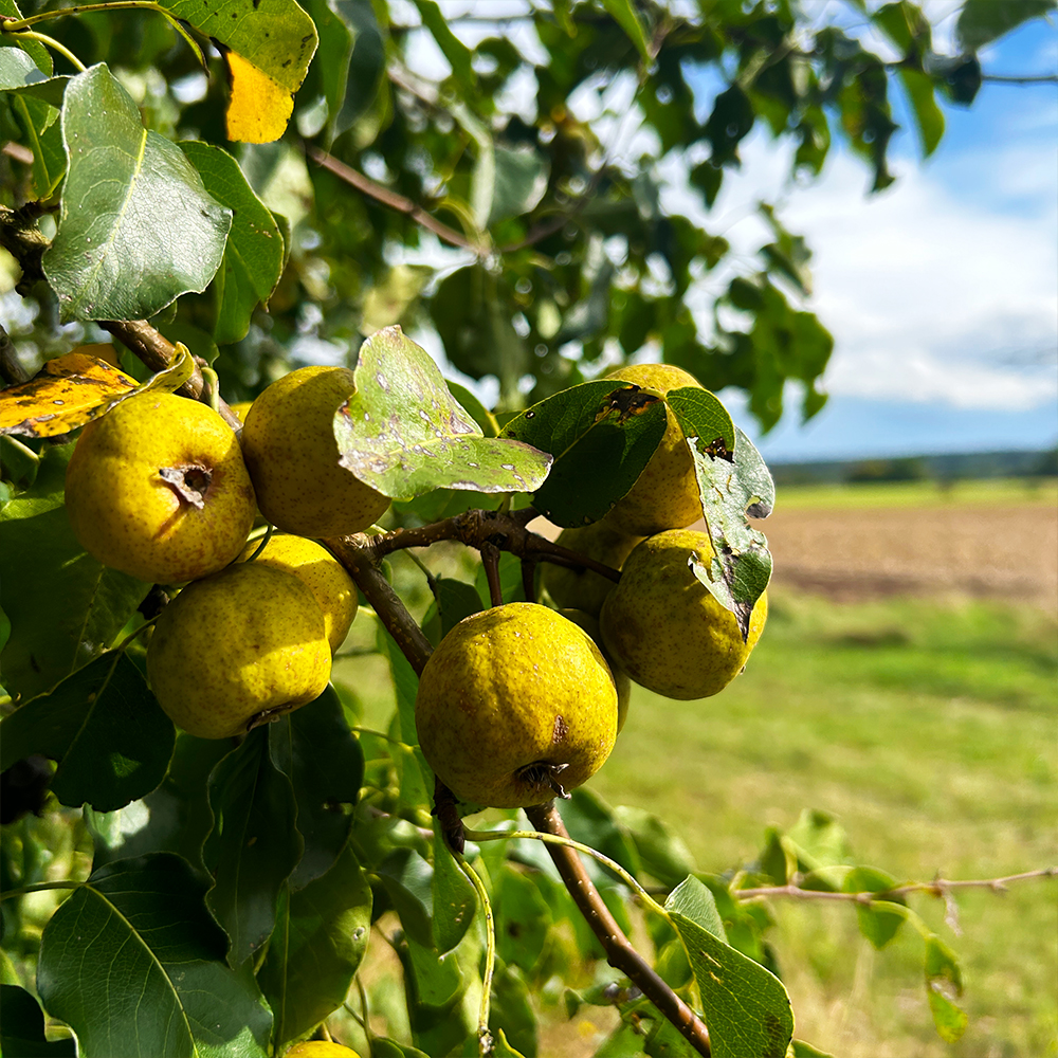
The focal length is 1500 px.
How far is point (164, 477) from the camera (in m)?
0.319
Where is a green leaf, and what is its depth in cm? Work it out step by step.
Pixel: (128, 213)
Edges: (99, 67), (147, 314)
Size in pixels = sqrt((147 - 99)^2 + (314 - 67)^2) = 252 px
Actual size ≈ 5.5 cm
Depth = focal length * actual size / size in pixels = 1500 * 5.5 / 252 = 32.7 cm
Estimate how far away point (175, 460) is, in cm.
32.1
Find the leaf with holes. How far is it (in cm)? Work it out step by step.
Pixel: (421, 431)
Edges: (356, 382), (533, 490)
Size in pixels = sqrt((533 - 356)^2 + (490 - 382)^2) = 207 px
Actual size ≈ 4.3 cm
Depth = focal length * actual size / size in pixels = 1500 * 4.3 / 207 = 31.2 cm
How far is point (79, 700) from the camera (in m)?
0.373
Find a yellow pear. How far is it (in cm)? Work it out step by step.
Pixel: (516, 708)
Edges: (455, 792), (573, 625)
Size in pixels = sqrt((573 - 455)^2 + (792 - 625)^2) = 204 px
Actual size ≈ 4.5 cm
Depth = focal length * actual size / size in pixels = 1500 * 4.5 / 204 = 33.1 cm
